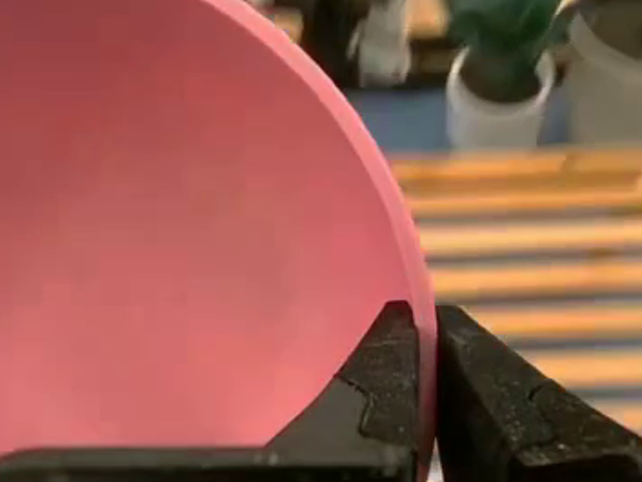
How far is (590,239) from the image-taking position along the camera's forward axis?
1.110 feet

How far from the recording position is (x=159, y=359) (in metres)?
0.153

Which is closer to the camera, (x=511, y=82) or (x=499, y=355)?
(x=499, y=355)

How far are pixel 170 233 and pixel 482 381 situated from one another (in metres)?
0.096

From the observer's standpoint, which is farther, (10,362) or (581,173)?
(581,173)

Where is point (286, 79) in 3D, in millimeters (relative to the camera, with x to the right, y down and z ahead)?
(-6, -30, 110)

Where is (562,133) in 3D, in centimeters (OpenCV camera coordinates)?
(24.8, -11.0, 58.5)

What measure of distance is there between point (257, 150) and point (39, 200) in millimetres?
59

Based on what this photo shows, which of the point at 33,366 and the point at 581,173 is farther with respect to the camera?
the point at 581,173

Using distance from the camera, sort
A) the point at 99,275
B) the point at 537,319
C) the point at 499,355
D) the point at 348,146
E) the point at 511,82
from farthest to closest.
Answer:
the point at 511,82, the point at 537,319, the point at 99,275, the point at 348,146, the point at 499,355

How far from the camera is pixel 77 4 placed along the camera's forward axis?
0.378 ft

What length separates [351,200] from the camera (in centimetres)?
11.8

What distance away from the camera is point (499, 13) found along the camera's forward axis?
1.496 feet

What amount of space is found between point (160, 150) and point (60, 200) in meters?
0.030

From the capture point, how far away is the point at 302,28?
601 mm

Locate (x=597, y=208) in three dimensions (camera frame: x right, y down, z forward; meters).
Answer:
(0.170, -0.020, 0.351)

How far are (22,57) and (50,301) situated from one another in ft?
0.198

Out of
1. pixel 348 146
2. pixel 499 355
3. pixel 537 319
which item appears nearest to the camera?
pixel 499 355

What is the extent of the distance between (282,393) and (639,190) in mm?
305

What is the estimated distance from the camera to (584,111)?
1.704 feet

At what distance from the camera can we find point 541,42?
46.5cm

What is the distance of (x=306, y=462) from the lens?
0.035m
